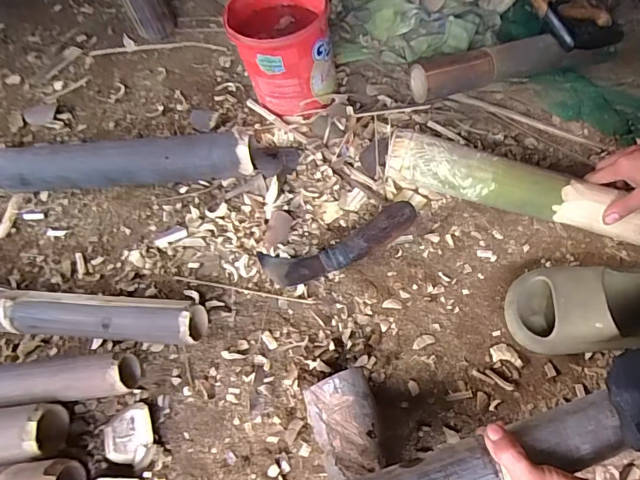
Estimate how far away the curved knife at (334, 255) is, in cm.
58.5
